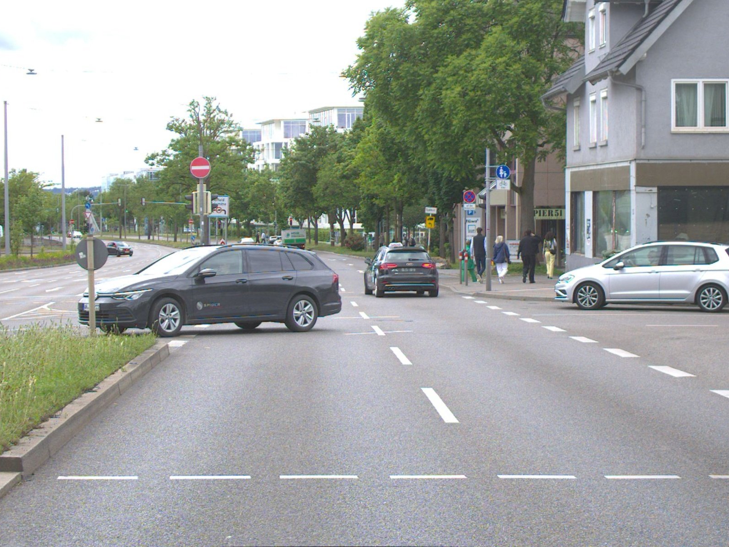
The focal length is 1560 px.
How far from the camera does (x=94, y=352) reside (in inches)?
664

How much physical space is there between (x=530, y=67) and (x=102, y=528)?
50652mm

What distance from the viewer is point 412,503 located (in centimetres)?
929

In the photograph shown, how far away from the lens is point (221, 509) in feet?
29.1

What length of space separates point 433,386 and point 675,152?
94.6 feet

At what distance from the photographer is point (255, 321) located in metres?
25.3

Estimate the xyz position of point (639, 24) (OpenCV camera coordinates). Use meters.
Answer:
(8.28, -7.44, 47.07)

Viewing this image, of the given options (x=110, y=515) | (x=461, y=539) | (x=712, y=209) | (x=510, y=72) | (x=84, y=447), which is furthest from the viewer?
(x=510, y=72)

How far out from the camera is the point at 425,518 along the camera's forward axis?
8.72 meters

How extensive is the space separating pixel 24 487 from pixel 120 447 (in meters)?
2.02

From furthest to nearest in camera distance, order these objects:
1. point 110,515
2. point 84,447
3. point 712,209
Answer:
point 712,209 > point 84,447 > point 110,515

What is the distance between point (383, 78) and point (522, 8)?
6.97 meters

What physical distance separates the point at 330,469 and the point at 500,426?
2.98m

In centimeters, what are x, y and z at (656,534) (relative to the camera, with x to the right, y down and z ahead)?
(157, 139, 841)

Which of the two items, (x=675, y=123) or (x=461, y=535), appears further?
(x=675, y=123)

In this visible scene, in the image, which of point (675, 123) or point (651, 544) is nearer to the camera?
point (651, 544)

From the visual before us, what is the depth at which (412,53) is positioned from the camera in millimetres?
60822

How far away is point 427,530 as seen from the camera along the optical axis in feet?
27.8

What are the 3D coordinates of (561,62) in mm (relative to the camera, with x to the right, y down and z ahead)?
(7489, -7980, 59586)

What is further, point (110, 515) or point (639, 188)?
point (639, 188)

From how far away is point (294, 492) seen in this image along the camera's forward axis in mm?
9492

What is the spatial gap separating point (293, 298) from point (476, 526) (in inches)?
683

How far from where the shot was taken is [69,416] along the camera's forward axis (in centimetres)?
1203
